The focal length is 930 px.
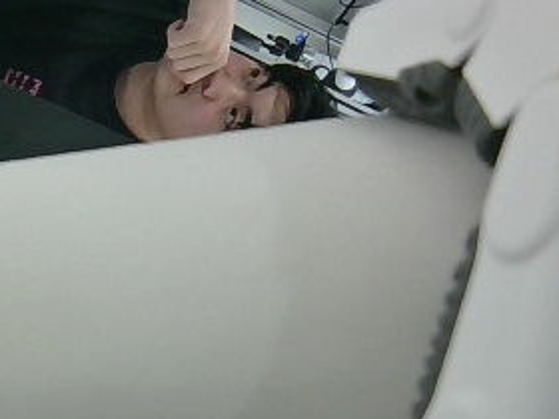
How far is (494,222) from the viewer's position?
0.087 metres

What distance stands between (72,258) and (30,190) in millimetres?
13

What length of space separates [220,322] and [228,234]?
0.035 feet

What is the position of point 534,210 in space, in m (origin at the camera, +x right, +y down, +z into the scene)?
(0.022, 0.000, 0.084)

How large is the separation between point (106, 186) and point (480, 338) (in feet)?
0.181

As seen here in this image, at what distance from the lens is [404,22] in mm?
113

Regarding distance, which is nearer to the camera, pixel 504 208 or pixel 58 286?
pixel 504 208

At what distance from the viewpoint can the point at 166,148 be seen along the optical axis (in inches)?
4.86

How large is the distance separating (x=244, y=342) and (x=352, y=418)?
0.015m

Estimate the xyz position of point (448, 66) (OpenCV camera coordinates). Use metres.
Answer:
(0.018, -0.015, 0.104)

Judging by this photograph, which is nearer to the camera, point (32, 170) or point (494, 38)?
point (494, 38)

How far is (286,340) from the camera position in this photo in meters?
0.107

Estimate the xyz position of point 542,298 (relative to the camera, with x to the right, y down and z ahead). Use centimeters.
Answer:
(2.2, 0.8, 8.1)

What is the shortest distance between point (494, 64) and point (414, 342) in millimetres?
31

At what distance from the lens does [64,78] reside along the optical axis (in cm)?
126.9

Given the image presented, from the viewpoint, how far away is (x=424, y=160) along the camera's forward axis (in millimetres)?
111

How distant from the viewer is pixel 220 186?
0.381 feet

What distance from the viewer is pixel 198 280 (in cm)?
11.1

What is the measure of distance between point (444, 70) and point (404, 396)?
0.118 ft

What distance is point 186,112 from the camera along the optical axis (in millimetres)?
1183
